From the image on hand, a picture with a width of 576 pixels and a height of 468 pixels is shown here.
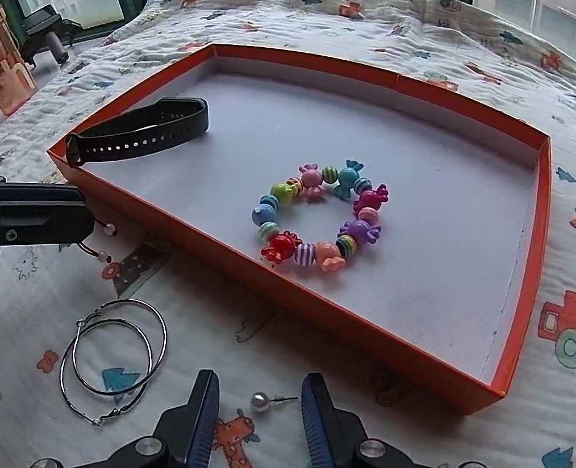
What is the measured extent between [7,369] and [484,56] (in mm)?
507

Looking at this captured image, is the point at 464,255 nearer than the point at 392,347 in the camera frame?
No

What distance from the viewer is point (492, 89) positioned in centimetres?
27.6

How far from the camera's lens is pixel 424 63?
306 millimetres

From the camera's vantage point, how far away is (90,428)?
0.369 feet

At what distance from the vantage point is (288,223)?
0.177 m

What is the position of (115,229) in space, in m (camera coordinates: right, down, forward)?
(-0.100, -0.005, 0.187)

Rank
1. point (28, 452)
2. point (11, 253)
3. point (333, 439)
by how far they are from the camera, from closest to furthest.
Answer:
point (333, 439) → point (28, 452) → point (11, 253)

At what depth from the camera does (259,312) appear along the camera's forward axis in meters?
0.146

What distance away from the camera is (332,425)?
8.2 cm

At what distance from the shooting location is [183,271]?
164mm

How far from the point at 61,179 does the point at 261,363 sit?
0.221 meters

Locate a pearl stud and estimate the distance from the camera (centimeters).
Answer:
(261, 400), 11.7 centimeters

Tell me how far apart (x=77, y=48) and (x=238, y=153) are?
2.503 feet

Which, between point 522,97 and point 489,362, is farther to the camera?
point 522,97

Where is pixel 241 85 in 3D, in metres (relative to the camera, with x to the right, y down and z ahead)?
(-0.039, -0.133, 0.290)

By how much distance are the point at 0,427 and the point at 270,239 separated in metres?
0.168

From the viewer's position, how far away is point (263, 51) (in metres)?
0.284
